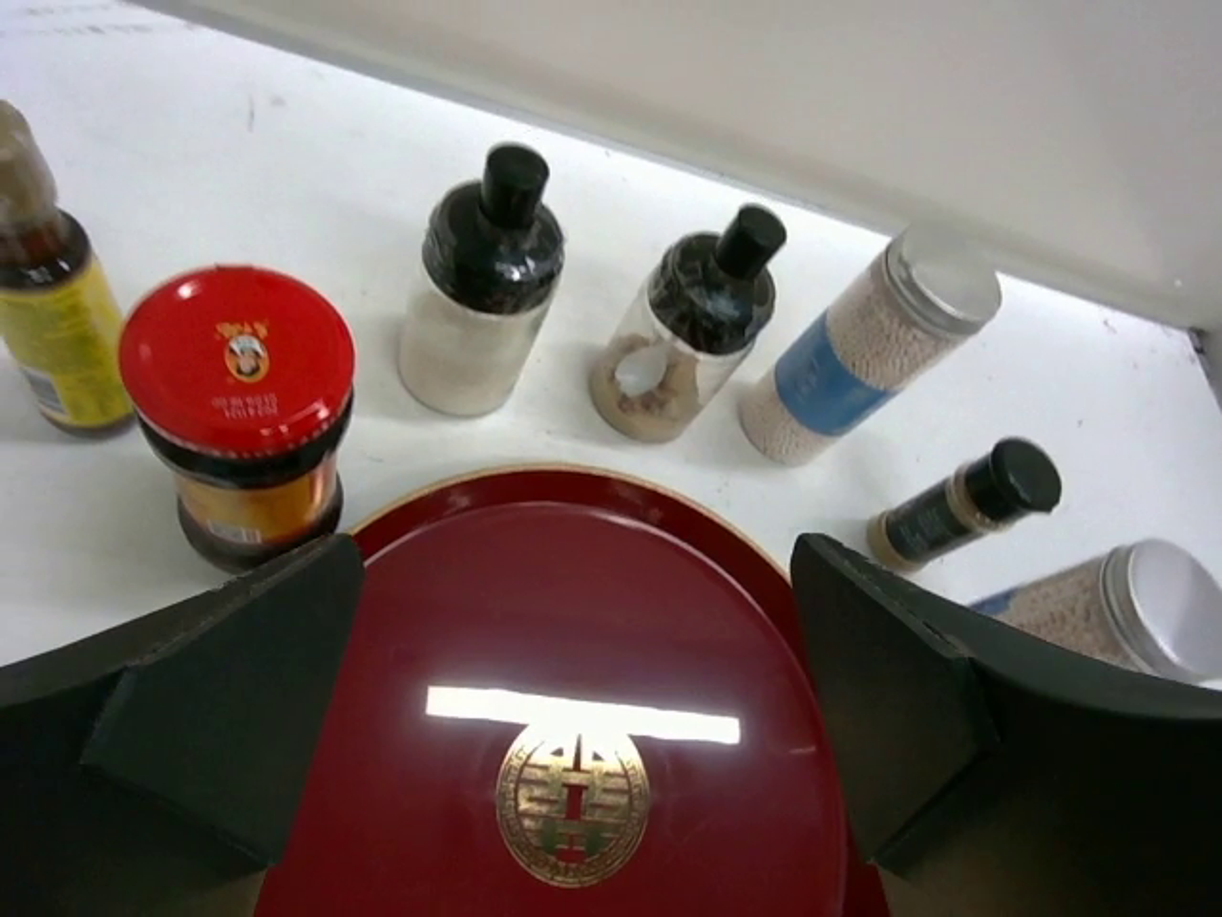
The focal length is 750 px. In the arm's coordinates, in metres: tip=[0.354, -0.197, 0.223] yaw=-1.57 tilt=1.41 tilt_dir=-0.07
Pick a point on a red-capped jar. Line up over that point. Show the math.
Red-capped jar: at (235, 354)
Going straight down, the gripper lands at: (415, 729)
Error right in the picture ≈ -0.083 m
Error up in the picture ≈ 0.081 m
Picture right, in the arm's axes = (cos(yaw), sin(yaw)) = (cos(-1.57), sin(-1.57)) = (0.001, -1.000)
Picture up, in the arm's axes = (-sin(yaw), cos(yaw)) = (1.000, 0.001)
Move = error right × picture right + error up × picture up = -0.083 × (0.001, -1.000) + 0.081 × (1.000, 0.001) = (0.081, 0.083) m
Target = tip + move = (0.354, -0.197) + (0.081, 0.083) = (0.435, -0.114) m
Distance to move = √(0.081² + 0.083²) = 0.116 m
Lined up before the move (within 0.02 m)? 0.116 ≥ 0.02, so no
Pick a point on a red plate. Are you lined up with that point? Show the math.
Red plate: at (575, 726)
Going straight down, the gripper lands at: (415, 729)
Error right in the picture ≈ 0.072 m
Error up in the picture ≈ 0.006 m
Picture right, in the arm's axes = (cos(yaw), sin(yaw)) = (cos(-1.57), sin(-1.57)) = (0.001, -1.000)
Picture up, in the arm's axes = (-sin(yaw), cos(yaw)) = (1.000, 0.001)
Move = error right × picture right + error up × picture up = 0.072 × (0.001, -1.000) + 0.006 × (1.000, 0.001) = (0.006, -0.072) m
Target = tip + move = (0.354, -0.197) + (0.006, -0.072) = (0.360, -0.269) m
Distance to move = √(0.006² + (-0.072)²) = 0.072 m
Lined up (within 0.02 m)? 0.072 ≥ 0.02, so no
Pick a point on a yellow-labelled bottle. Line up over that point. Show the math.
Yellow-labelled bottle: at (62, 319)
Going straight down, the gripper lands at: (415, 729)
Error right in the picture ≈ -0.149 m
Error up in the picture ≈ 0.115 m
Picture right, in the arm's axes = (cos(yaw), sin(yaw)) = (cos(-1.57), sin(-1.57)) = (0.001, -1.000)
Picture up, in the arm's axes = (-sin(yaw), cos(yaw)) = (1.000, 0.001)
Move = error right × picture right + error up × picture up = -0.149 × (0.001, -1.000) + 0.115 × (1.000, 0.001) = (0.115, 0.149) m
Target = tip + move = (0.354, -0.197) + (0.115, 0.149) = (0.469, -0.048) m
Distance to move = √(0.115² + 0.149²) = 0.188 m
Lined up before the move (within 0.02 m)? 0.188 ≥ 0.02, so no
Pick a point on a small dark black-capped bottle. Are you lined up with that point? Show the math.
Small dark black-capped bottle: at (1012, 482)
Going straight down, the gripper lands at: (415, 729)
Error right in the picture ≈ 0.259 m
Error up in the picture ≈ 0.113 m
Picture right, in the arm's axes = (cos(yaw), sin(yaw)) = (cos(-1.57), sin(-1.57)) = (0.001, -1.000)
Picture up, in the arm's axes = (-sin(yaw), cos(yaw)) = (1.000, 0.001)
Move = error right × picture right + error up × picture up = 0.259 × (0.001, -1.000) + 0.113 × (1.000, 0.001) = (0.113, -0.259) m
Target = tip + move = (0.354, -0.197) + (0.113, -0.259) = (0.467, -0.456) m
Distance to move = √(0.113² + (-0.259)²) = 0.283 m
Lined up (within 0.02 m)? 0.283 ≥ 0.02, so no
